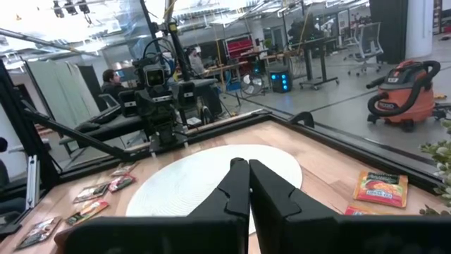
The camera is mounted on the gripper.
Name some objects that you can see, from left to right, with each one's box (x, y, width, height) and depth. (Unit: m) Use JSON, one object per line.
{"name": "red food packet", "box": [109, 175, 26, 18], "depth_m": 0.597}
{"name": "white round placemat", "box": [126, 145, 176, 72], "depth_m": 0.510}
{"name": "silver fan", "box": [241, 73, 23, 22], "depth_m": 4.454}
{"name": "black computer tower", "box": [268, 70, 24, 23], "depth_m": 4.334}
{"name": "black standing desk", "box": [292, 37, 47, 53], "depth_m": 3.958}
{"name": "gray office chair", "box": [343, 24, 18, 37], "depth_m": 3.855}
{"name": "gray office chair", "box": [348, 23, 35, 53], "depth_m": 3.801}
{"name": "orange food packet", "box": [354, 171, 54, 36], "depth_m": 0.348}
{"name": "orange shop vacuum", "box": [366, 61, 80, 71], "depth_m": 2.224}

